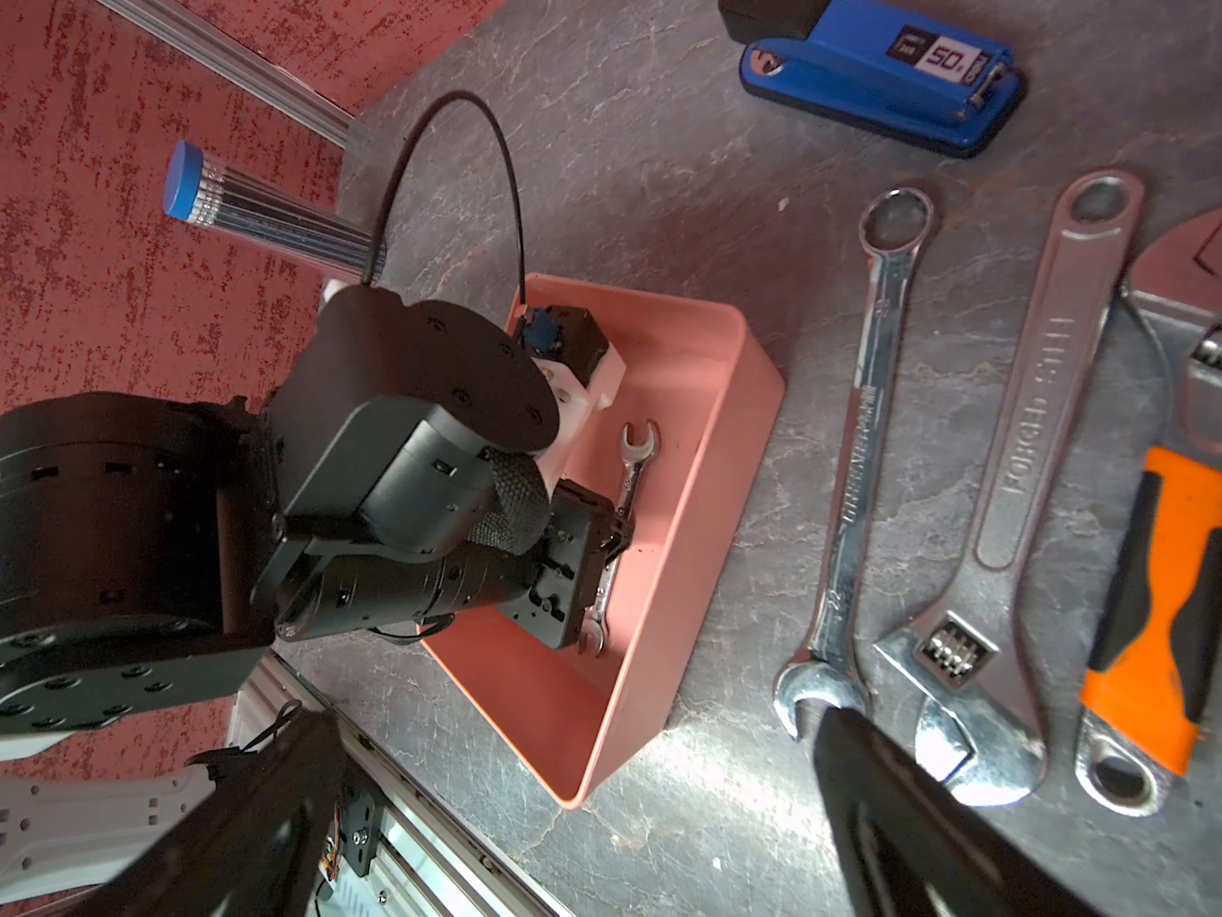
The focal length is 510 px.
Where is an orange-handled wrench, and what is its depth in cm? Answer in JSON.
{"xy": [1152, 701], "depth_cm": 17.8}
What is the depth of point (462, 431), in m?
0.14
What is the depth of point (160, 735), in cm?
68.7
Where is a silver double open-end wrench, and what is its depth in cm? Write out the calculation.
Position in the image: (820, 676)
Edges: (821, 701), (889, 191)
Apparent size = √((889 - 821)² + (701 - 191)²) = 515 px
Real size ≈ 24.3 cm
Distance from the camera = focal length × real size / apparent size = 510 × 24.3 / 515 = 24.1 cm
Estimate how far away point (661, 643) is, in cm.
25.8
